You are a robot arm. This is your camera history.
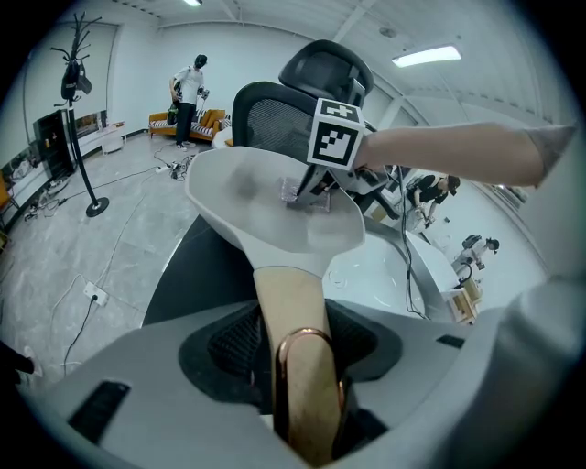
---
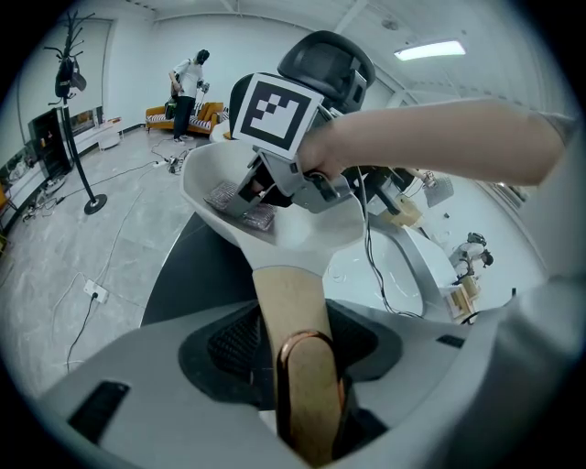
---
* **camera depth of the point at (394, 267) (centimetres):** 36.0
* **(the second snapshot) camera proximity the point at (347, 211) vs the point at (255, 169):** point at (255, 169)
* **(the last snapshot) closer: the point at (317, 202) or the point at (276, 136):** point at (276, 136)
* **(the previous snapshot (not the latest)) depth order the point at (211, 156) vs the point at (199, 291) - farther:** point at (211, 156)
